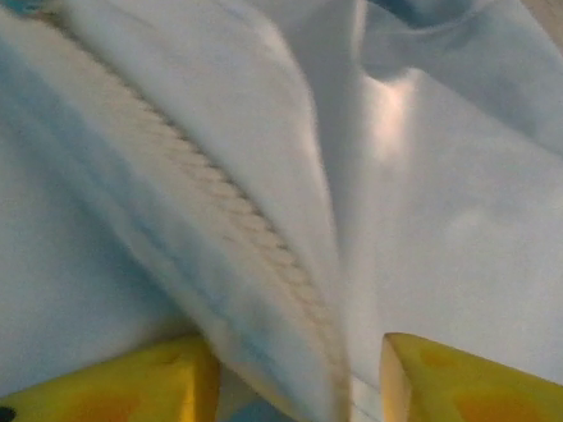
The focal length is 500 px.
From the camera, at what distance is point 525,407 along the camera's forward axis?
69 millimetres

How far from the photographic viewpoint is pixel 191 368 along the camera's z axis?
0.078 metres

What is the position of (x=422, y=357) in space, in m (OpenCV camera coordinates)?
(0.022, 0.023, 0.080)

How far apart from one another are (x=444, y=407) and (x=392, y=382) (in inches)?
0.75

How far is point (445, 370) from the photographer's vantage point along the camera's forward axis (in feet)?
0.248

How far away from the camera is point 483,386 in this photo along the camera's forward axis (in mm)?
72

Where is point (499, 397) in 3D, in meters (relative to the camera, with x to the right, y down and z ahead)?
(0.031, 0.026, 0.072)

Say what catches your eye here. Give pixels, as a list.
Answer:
- zipper teeth (177, 159)

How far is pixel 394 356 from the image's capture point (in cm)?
8.3

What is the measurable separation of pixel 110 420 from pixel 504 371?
0.191 ft

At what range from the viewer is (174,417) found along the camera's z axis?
6.8 cm

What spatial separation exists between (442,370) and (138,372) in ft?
0.149

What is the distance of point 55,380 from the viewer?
7.5 cm

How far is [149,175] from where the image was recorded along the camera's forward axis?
72 millimetres
